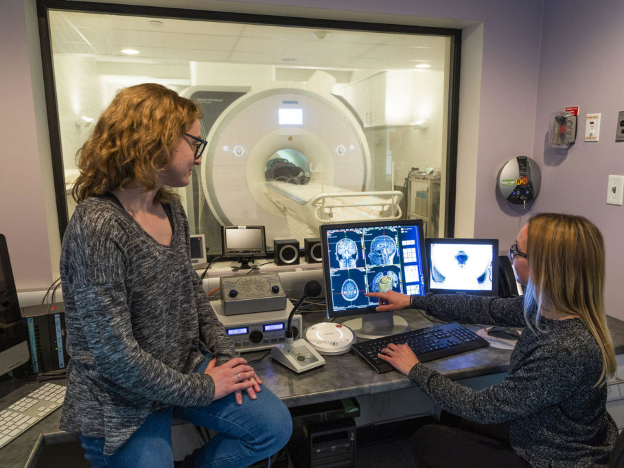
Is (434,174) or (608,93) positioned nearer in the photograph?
(608,93)

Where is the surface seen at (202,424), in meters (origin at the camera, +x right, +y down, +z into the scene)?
(-0.29, 0.50, 1.20)

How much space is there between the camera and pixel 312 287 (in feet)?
5.03

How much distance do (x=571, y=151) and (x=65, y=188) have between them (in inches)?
85.9

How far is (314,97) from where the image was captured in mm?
2169

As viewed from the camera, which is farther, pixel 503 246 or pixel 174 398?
pixel 503 246

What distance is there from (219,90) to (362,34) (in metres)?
0.74

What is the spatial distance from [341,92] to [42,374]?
1.69 metres

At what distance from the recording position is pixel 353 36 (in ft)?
7.04

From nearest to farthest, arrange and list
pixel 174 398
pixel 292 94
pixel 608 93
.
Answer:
pixel 174 398, pixel 608 93, pixel 292 94

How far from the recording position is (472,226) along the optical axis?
2210mm

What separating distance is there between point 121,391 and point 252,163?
1325 millimetres

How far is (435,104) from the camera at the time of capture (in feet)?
7.54

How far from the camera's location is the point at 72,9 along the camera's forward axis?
5.94 ft

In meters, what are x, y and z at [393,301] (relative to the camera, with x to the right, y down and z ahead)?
(0.30, 0.25, 1.66)

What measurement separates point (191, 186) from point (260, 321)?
2.84 ft

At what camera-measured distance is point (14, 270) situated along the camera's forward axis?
1768 millimetres

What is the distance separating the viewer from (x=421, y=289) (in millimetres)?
1746

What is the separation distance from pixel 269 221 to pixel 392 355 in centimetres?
103

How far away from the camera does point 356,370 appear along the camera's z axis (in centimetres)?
142

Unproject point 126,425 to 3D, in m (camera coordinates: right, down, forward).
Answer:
(-0.42, 0.44, 1.05)

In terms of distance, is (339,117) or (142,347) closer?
(142,347)

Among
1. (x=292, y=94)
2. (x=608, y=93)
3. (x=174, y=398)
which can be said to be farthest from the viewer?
(x=292, y=94)
